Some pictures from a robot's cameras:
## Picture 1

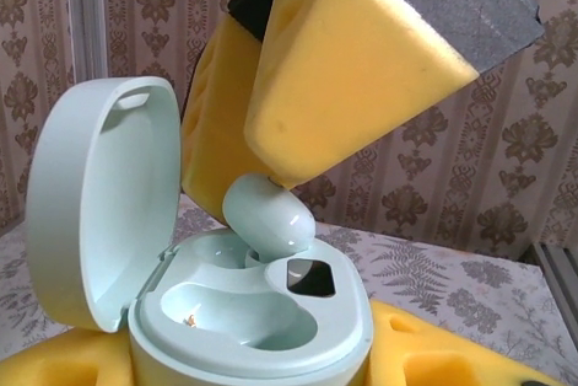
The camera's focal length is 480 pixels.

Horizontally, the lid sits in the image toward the left.
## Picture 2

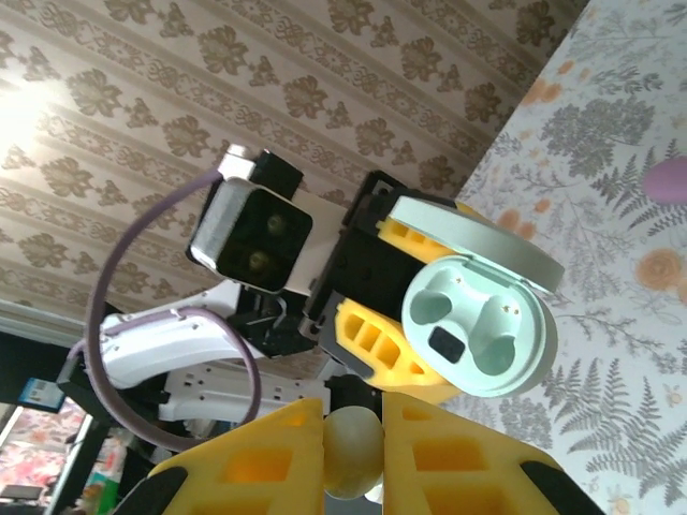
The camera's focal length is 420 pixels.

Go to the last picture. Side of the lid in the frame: right.
